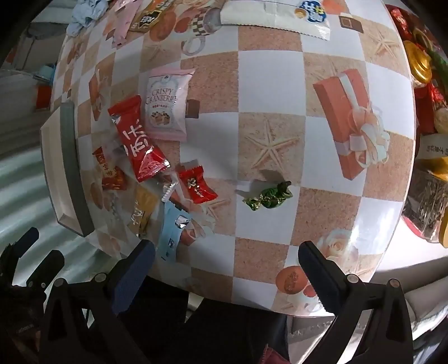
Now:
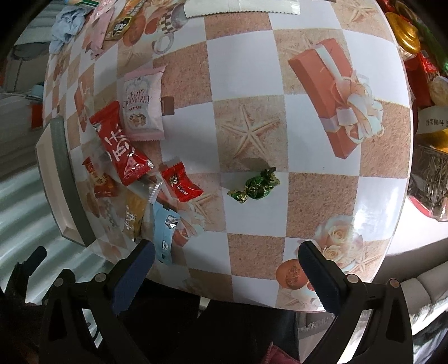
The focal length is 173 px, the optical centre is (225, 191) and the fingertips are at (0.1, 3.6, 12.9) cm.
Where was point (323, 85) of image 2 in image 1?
[342, 111]
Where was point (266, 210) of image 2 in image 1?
[275, 219]
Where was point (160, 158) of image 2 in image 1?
[178, 158]
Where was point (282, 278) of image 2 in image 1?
[281, 283]
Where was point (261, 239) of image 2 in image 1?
[267, 245]
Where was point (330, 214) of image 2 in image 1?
[332, 227]
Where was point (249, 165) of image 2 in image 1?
[265, 176]
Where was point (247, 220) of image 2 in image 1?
[256, 226]
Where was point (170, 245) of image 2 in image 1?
[176, 243]
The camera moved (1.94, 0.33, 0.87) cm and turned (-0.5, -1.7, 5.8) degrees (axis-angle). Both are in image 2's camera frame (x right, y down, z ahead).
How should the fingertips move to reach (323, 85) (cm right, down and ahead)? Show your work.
Match in image 1: (342, 111)
Lens distortion: too large to triangulate
Depth: about 10.1 cm
Right of the camera: about 7.8 cm
Down from the camera: about -8.4 cm
Offset = (right, down, depth) - fingertips = (7.8, -8.4, 10.1) - (0.1, 3.6, 12.9) = (7.7, -12.0, -2.8) cm
If I closed now, would that point be between the fingertips? no
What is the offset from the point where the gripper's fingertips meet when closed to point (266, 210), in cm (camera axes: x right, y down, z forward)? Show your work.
Match in image 1: (275, 219)
Lens distortion: too large to triangulate
Depth: about 15.2 cm
Right of the camera: about 3.7 cm
Down from the camera: about 1.8 cm
Offset = (right, down, depth) - fingertips = (3.7, 1.8, 15.2) - (0.1, 3.6, 12.9) = (3.6, -1.8, 2.3) cm
If I closed now, would that point be between the fingertips? no
